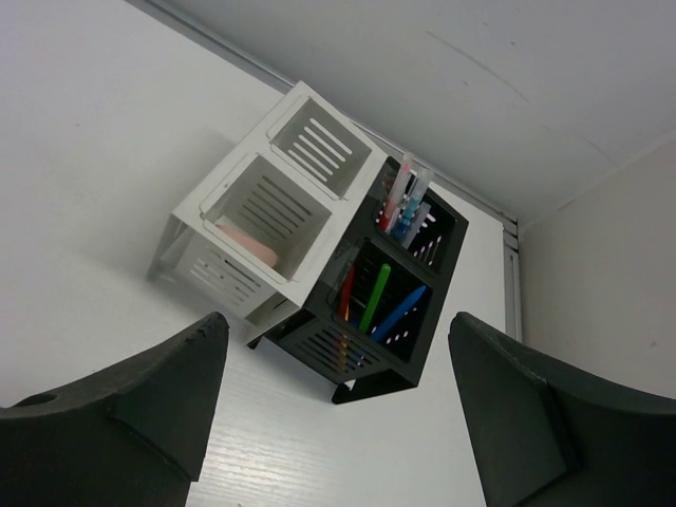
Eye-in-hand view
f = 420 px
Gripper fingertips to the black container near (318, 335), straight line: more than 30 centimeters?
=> no
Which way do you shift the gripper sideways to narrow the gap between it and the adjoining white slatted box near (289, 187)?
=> left
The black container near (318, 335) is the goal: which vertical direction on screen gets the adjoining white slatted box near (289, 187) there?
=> down
